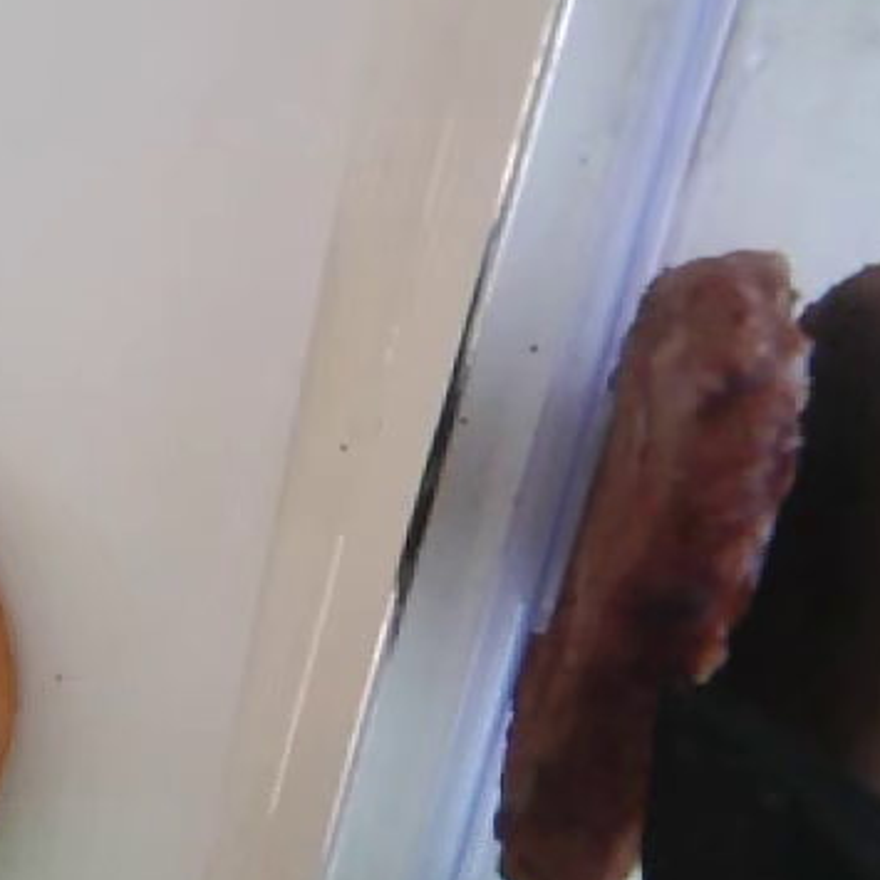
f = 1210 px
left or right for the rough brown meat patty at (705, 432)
right
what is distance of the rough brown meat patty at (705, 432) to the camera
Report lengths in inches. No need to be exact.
5
